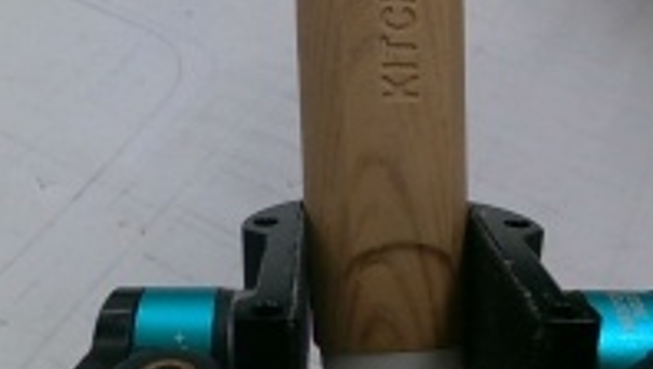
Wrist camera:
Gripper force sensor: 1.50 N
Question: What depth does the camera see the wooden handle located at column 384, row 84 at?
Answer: 8.3 cm

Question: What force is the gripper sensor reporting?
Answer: The gripper force sensor is reporting 1.50 N.

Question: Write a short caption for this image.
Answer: Wood-grain handle between black gripper jaws

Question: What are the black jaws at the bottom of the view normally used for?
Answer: They are used to grasp and hold objects.

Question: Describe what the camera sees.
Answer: A brown wood-grain handle with letters pressed into it stands upright in the view, between two black gripper jaws. Shiny turquoise parts are attached to the gripper on the left and right. Behind it is a pale grey surface with faint lines and scuff marks.

